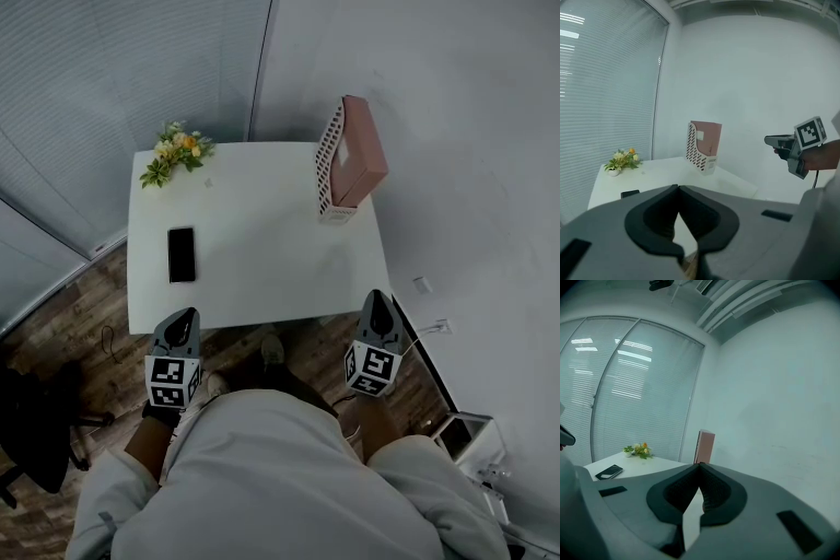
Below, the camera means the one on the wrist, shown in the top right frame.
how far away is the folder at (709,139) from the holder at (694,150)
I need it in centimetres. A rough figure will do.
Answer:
16 cm
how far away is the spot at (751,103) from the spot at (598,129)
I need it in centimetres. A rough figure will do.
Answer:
132 cm
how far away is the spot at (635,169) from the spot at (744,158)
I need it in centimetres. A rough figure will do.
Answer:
94 cm
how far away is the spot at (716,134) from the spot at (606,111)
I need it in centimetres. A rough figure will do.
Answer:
79 cm
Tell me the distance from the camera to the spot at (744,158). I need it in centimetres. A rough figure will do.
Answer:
91 cm
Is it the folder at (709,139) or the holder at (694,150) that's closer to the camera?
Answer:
the folder
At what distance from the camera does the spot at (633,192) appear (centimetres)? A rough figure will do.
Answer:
28 cm
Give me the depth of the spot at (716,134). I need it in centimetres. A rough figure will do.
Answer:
55 cm
